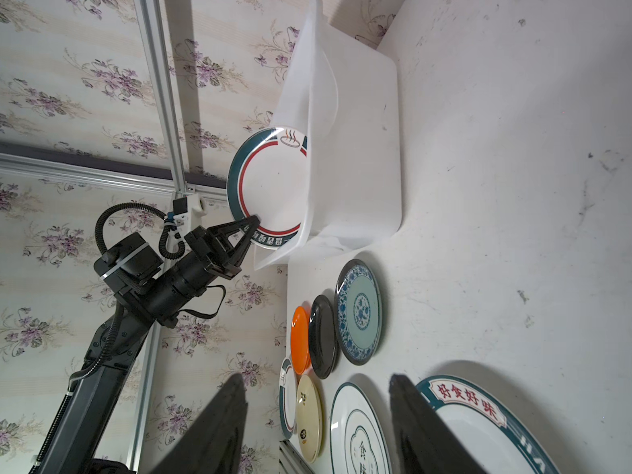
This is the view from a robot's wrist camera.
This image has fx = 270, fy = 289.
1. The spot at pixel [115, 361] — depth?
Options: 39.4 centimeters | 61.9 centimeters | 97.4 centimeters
39.4 centimeters
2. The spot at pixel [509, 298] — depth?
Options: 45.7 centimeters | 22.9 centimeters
22.9 centimeters
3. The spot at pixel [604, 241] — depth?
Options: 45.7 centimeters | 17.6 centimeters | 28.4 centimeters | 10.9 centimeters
17.6 centimeters
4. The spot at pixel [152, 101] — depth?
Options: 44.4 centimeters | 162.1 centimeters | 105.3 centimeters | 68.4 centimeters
68.4 centimeters
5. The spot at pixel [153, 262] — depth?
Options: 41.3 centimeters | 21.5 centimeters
41.3 centimeters
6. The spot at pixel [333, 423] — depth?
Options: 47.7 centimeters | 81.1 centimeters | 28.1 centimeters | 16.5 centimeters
47.7 centimeters
